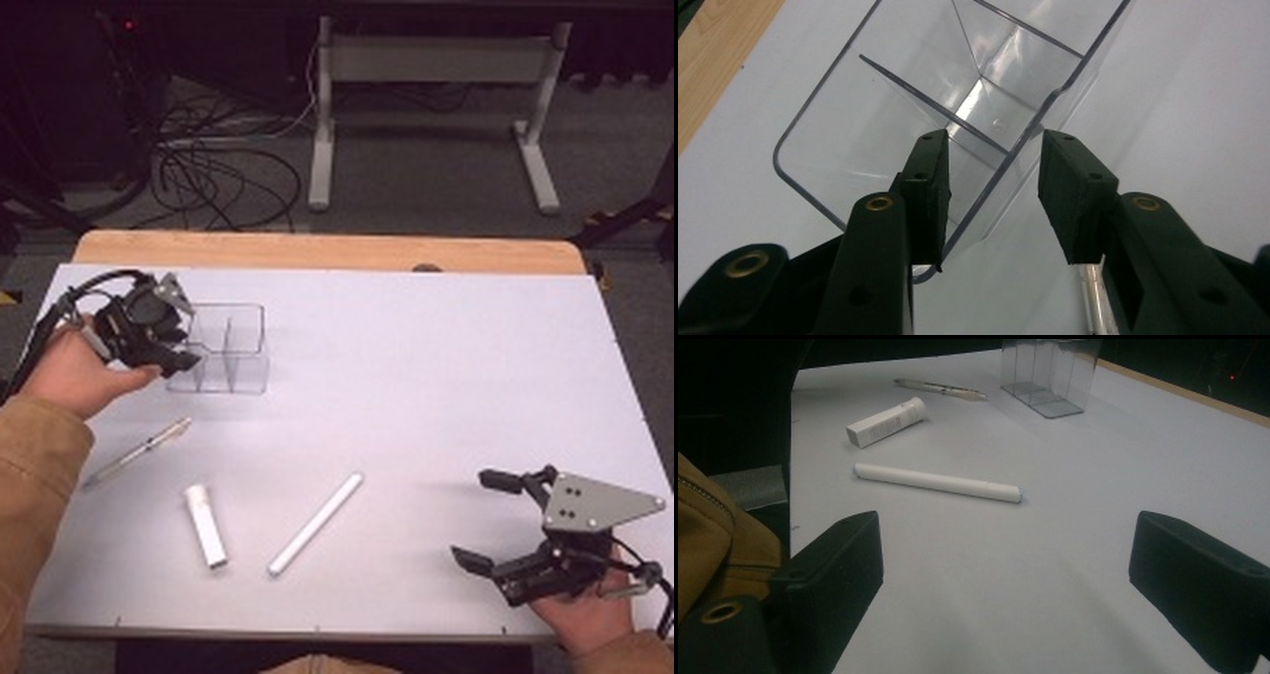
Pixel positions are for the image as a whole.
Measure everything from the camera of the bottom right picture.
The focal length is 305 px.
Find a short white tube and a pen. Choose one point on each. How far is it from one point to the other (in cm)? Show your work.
Short white tube: at (885, 421), depth ~ 31.5 cm
Pen: at (939, 387), depth ~ 42.4 cm
Offset across the image ~ 9.1 cm
Depth offset = 42.4 - 31.5 = 10.9 cm
Distance = sqrt(offset across the image**2 + depth offset**2) = sqrt(9.1**2 + 10.9**2) = 14.2 cm
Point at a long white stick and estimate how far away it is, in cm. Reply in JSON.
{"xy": [936, 483], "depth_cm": 24.9}
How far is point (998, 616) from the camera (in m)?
0.168
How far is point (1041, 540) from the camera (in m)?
0.213
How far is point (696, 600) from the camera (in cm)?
16.0
